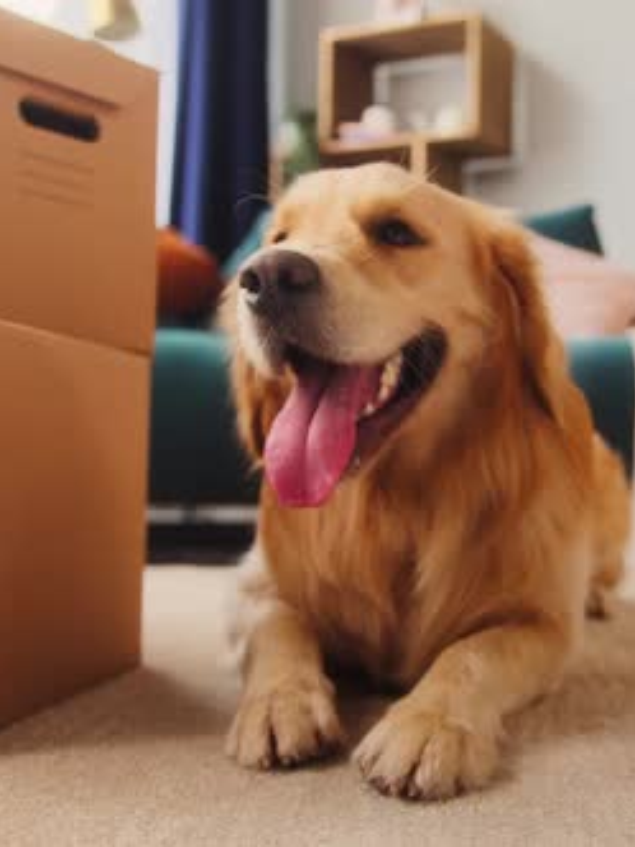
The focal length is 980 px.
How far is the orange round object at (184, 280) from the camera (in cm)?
322.1
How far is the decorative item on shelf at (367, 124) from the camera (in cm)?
420.3
